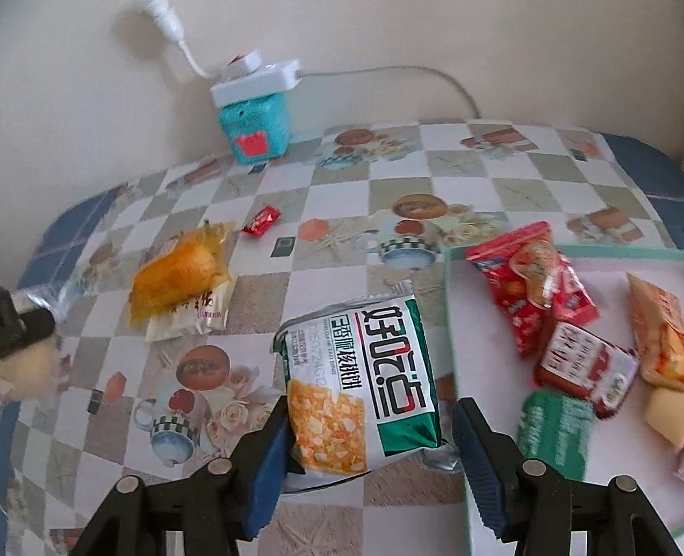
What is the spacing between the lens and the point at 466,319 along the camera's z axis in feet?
0.739

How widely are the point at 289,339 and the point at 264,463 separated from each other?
47mm

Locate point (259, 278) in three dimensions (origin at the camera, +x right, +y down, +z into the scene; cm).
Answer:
(-7.5, 0.0, 29.2)

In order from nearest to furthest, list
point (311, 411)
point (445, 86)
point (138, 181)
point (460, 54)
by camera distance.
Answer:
1. point (311, 411)
2. point (460, 54)
3. point (445, 86)
4. point (138, 181)

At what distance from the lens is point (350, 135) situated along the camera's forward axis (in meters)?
0.433

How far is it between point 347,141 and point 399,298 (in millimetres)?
361

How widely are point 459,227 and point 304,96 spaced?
0.306m

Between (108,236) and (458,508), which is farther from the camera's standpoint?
(108,236)

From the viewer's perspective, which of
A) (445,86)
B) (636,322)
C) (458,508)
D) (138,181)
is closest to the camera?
(458,508)

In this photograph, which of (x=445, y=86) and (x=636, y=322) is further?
(x=445, y=86)

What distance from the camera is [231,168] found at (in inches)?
17.45

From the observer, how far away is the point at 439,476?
16.5 cm

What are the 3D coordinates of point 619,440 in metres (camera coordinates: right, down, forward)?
(0.186, 0.104, 0.143)

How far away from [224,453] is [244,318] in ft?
0.365

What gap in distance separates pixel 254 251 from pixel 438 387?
0.212 meters

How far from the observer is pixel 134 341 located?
276mm

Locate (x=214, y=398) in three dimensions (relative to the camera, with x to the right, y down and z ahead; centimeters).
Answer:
(-9.9, 8.8, 22.5)

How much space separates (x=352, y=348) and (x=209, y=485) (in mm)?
65

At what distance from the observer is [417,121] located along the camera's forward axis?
16.88 inches

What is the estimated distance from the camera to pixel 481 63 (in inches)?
14.22

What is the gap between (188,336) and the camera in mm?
267

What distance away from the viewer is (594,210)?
10.89 inches

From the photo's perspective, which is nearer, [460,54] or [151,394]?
[151,394]
